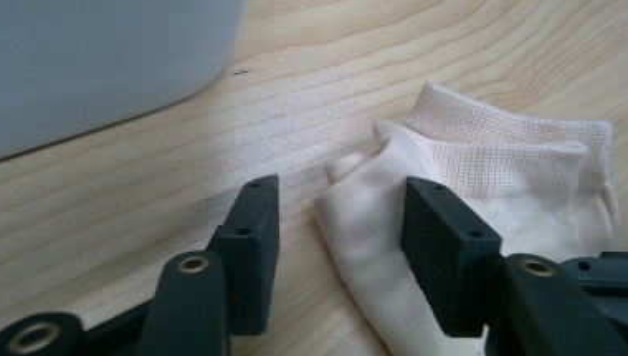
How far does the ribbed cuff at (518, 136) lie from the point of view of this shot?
10.9 cm

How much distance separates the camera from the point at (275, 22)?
15.0 cm

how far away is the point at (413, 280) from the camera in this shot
9.4 cm

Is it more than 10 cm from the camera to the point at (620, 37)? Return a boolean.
true

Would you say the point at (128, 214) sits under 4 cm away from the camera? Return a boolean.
false

